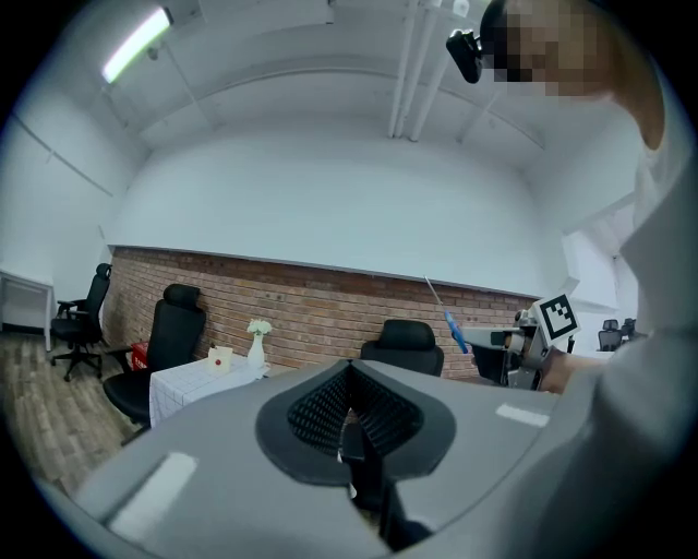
pixel (368, 413) camera distance (m) = 0.08
camera depth of pixel (376, 365) (m) = 0.10
pixel (315, 193) camera range (m) = 1.07
pixel (341, 412) camera depth (m) = 0.09
real distance pixel (368, 413) to pixel (315, 193) (m) = 1.22
pixel (464, 323) camera distance (m) = 1.05
pixel (456, 205) distance from viewpoint (m) = 1.11
